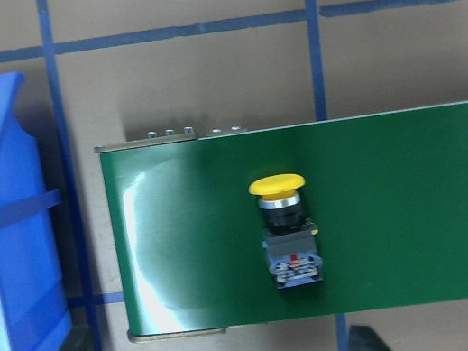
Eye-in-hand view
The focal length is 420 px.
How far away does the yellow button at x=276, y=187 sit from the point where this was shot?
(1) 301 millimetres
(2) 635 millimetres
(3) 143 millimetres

1

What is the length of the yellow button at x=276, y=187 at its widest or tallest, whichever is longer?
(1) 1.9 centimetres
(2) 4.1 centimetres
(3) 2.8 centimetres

2

